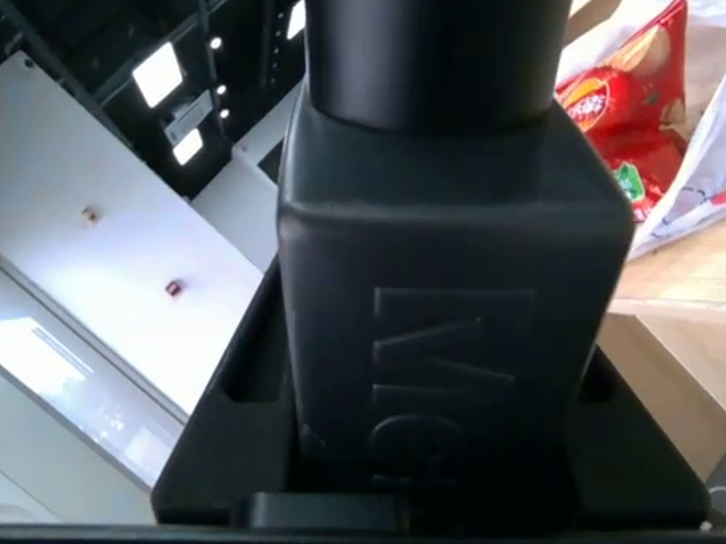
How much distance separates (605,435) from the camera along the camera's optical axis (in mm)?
76

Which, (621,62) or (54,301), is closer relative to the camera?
(621,62)

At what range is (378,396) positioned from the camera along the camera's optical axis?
6.5 centimetres

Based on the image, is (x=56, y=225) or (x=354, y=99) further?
(x=56, y=225)

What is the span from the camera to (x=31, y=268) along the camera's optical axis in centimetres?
317.2

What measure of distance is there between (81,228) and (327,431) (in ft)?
11.781

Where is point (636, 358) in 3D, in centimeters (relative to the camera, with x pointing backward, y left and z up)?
(-124.8, -65.4, -20.9)

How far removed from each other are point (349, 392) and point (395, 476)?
0.018m

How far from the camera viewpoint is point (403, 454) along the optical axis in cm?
7.1

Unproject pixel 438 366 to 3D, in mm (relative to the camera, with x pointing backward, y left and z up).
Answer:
(-62, -9, -11)

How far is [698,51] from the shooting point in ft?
1.531

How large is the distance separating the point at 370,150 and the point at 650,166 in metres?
0.474

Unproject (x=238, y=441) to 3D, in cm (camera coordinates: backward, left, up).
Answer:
(-7.3, 1.7, -2.4)

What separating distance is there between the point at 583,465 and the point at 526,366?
0.066 ft

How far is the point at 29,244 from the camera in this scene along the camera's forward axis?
10.366ft

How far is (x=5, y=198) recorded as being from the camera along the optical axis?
313.2 cm

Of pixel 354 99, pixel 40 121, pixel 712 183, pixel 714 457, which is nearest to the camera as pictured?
pixel 354 99

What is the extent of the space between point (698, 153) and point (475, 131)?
0.412 metres

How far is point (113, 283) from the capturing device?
3.227m

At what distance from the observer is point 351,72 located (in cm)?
5.7

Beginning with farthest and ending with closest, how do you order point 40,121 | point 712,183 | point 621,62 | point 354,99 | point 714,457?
point 40,121
point 714,457
point 621,62
point 712,183
point 354,99

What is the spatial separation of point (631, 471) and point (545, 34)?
5.7 centimetres
